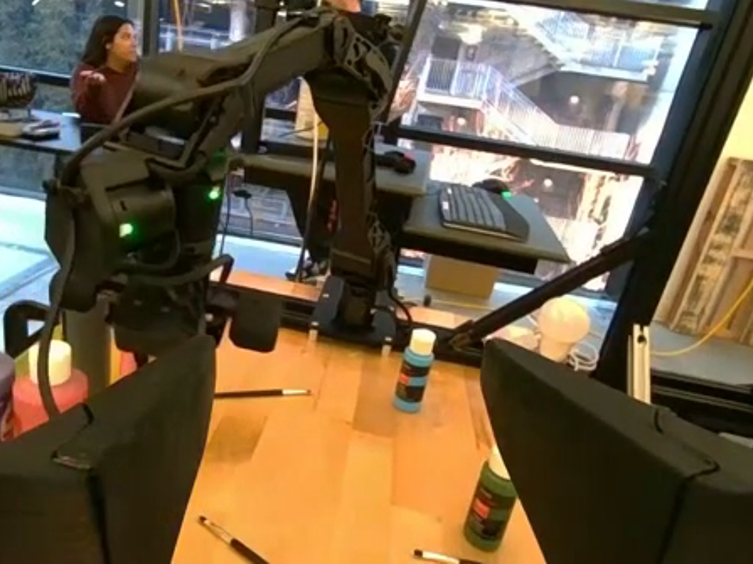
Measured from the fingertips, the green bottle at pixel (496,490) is 415 mm away.
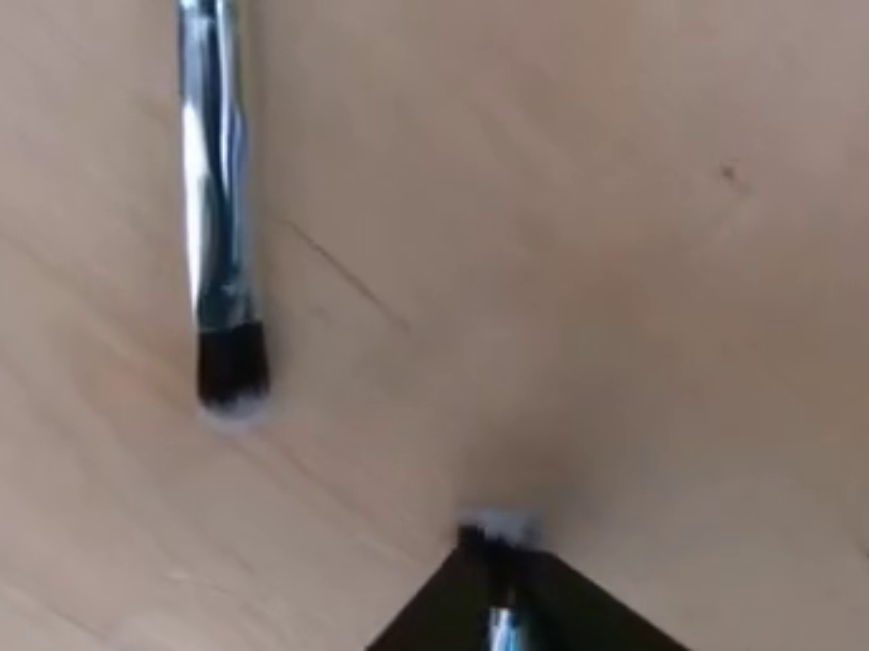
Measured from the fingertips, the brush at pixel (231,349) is 47 mm away.
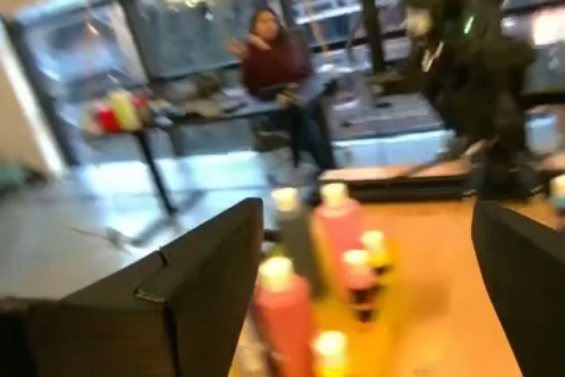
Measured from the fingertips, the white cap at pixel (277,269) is 315 mm away.
